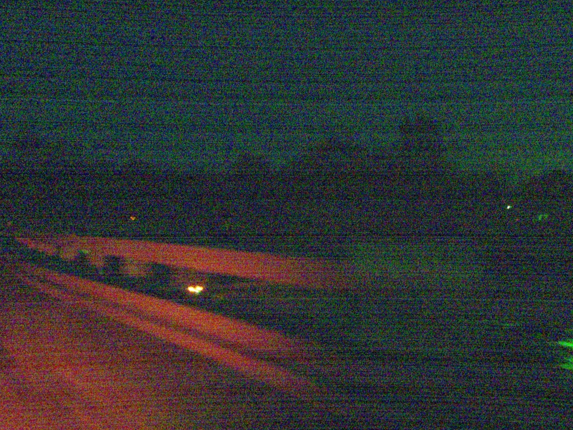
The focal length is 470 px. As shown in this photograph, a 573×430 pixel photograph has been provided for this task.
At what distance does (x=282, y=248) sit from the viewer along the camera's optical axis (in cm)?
6993

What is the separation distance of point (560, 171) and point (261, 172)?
4096cm

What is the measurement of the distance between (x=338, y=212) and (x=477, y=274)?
158ft

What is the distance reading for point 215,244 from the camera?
74670 millimetres

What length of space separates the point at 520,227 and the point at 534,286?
1178 millimetres

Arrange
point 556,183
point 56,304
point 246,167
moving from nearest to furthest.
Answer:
point 56,304, point 556,183, point 246,167

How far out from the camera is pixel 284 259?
206 ft

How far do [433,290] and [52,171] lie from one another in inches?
3406

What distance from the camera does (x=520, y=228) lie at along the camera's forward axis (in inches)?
330

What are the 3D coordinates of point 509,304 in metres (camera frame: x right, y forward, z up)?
(3.61, 7.24, -1.40)

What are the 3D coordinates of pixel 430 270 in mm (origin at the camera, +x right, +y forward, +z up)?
(2534, 7994, -947)

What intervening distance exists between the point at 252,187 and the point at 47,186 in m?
31.7

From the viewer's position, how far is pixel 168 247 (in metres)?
63.8

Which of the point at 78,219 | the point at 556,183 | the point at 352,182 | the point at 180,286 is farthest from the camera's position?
the point at 78,219

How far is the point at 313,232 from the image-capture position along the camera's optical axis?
55.0m

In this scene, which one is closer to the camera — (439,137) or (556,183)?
(556,183)

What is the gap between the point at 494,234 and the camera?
766cm

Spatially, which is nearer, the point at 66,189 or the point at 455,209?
the point at 455,209

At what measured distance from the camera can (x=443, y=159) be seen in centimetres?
6189

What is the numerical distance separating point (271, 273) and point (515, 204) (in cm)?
4930

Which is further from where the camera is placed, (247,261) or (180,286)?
(247,261)

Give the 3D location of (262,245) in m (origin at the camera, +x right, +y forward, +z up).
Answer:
(-3.49, 71.20, -4.49)

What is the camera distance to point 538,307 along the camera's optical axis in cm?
751
